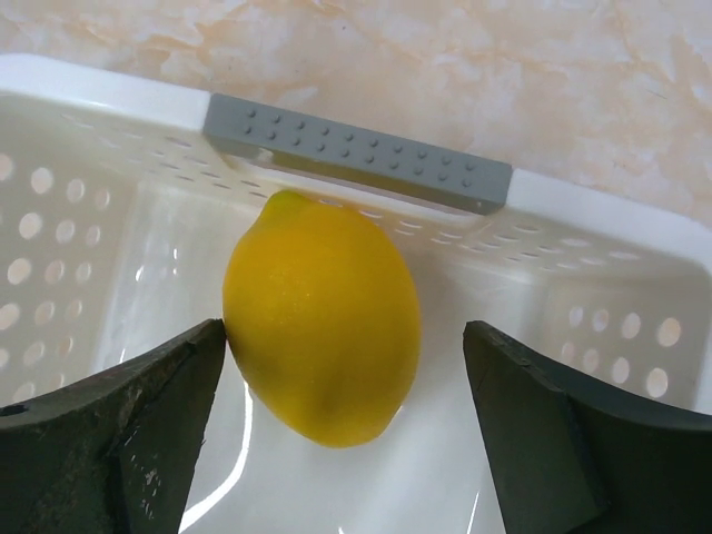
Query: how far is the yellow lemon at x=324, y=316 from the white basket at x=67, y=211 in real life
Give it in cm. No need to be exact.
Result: They're about 10 centimetres apart.
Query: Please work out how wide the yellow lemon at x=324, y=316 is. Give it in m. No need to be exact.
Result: I'd estimate 0.07 metres.
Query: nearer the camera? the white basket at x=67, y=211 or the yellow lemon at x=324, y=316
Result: The nearer one is the yellow lemon.
